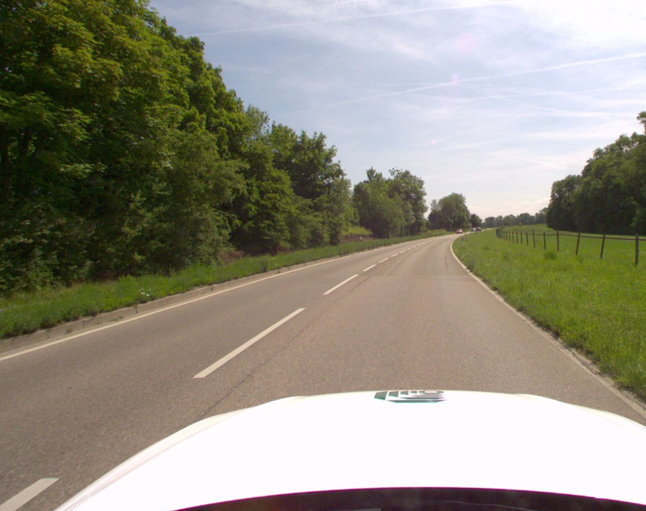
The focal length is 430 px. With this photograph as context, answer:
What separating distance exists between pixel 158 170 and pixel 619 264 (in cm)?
1705

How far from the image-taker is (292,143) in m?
43.7

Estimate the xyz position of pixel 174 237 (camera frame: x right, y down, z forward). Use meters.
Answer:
(-5.54, -0.73, 17.98)

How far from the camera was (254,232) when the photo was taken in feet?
86.6

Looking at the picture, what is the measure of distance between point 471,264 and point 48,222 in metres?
12.8

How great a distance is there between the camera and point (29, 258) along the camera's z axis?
12.5 metres

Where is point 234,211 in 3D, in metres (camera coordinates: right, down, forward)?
(-4.79, -2.55, 25.71)

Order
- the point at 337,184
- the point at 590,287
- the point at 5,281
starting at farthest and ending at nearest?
the point at 337,184 → the point at 5,281 → the point at 590,287

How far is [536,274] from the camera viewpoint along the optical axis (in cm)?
1172

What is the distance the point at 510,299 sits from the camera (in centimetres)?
820

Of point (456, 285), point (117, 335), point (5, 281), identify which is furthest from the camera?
point (5, 281)

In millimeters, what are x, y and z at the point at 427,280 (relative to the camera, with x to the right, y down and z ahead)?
(3122, 739, 12230)

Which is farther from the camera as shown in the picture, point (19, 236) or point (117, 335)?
point (19, 236)

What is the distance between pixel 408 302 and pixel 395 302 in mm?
259

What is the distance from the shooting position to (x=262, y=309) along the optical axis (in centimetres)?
879

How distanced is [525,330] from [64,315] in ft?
24.7

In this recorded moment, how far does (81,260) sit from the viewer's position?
552 inches

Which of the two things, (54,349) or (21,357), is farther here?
(54,349)

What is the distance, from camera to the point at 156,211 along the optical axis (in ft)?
53.6

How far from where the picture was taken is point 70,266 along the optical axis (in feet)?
44.3

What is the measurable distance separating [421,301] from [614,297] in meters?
3.90

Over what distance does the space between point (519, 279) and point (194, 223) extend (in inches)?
564

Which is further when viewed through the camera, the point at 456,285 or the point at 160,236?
the point at 160,236
